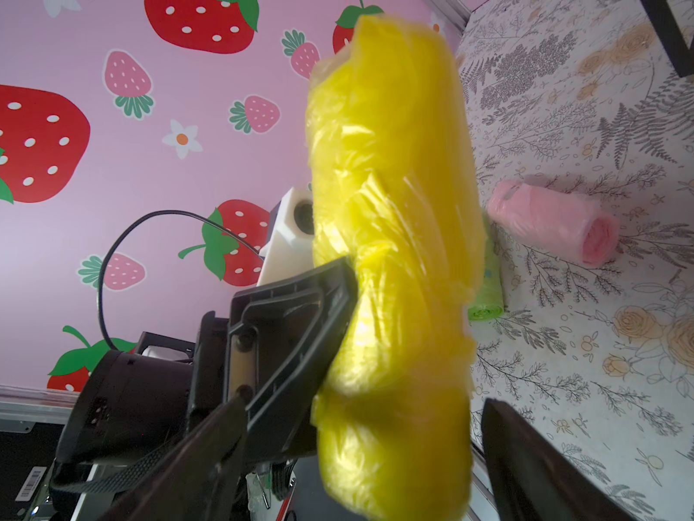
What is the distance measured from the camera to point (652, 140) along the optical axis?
272 millimetres

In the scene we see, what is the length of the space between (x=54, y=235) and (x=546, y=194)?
73.3 cm

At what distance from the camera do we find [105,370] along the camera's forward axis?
15.3 centimetres

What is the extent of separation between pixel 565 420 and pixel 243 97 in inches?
26.37

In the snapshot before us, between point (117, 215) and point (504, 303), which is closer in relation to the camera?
point (504, 303)

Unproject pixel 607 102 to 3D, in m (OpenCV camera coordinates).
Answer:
(0.303, -0.171, 0.320)

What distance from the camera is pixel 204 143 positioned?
563mm

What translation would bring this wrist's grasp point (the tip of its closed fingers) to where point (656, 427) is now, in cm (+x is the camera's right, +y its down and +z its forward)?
(23.5, 7.2, 12.0)

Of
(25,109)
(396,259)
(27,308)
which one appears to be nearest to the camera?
(396,259)

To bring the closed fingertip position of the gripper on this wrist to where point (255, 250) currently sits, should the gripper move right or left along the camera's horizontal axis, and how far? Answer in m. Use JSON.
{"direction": "left", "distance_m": 0.191}

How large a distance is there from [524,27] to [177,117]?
0.628 metres

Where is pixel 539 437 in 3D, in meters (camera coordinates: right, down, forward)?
(0.048, 0.041, 0.071)

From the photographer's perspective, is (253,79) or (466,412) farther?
(253,79)

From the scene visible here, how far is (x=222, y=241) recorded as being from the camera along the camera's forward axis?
607mm

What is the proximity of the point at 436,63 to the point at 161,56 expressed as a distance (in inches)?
24.48

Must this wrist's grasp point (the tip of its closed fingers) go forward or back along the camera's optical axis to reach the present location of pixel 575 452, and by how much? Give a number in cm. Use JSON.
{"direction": "forward", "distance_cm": 15.9}

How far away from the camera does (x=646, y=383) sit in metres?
0.228

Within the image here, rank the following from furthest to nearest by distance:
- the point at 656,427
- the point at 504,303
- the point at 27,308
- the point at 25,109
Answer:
the point at 27,308, the point at 25,109, the point at 504,303, the point at 656,427

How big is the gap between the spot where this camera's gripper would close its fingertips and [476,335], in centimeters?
33.6

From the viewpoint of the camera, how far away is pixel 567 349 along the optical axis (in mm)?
284

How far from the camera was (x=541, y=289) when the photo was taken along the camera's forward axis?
0.325 metres

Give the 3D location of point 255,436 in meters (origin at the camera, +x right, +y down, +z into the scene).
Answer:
(-0.031, 0.056, 0.102)

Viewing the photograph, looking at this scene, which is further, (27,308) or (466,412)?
(27,308)

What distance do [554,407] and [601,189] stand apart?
220mm

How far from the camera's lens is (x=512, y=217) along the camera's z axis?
0.333 metres

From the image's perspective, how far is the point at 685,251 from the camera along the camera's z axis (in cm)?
23.0

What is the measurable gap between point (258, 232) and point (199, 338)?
1.539 ft
